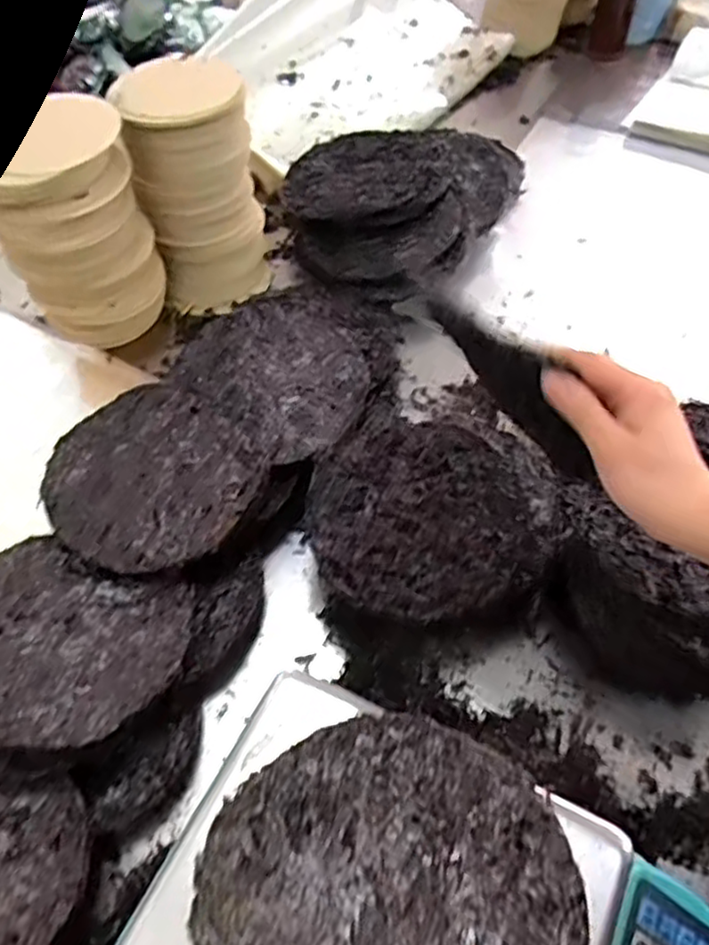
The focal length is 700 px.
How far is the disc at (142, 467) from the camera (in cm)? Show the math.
Edge pixels: (42, 481), (268, 481)
Actual span ≈ 21.0 cm
Span in the image = 268 − 42 = 226 px
Distance from the camera = focal length × actual span ÷ span in the image = 700 × 21.0 ÷ 226 = 65.0 cm
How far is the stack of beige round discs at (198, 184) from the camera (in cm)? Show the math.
Edge pixels: (167, 56), (239, 302)
Actual span ≈ 31.3 cm
Span in the image = √((239 − 167)² + (302 − 56)²) = 256 px
Distance from the camera = focal length × actual span ÷ span in the image = 700 × 31.3 ÷ 256 = 85.6 cm
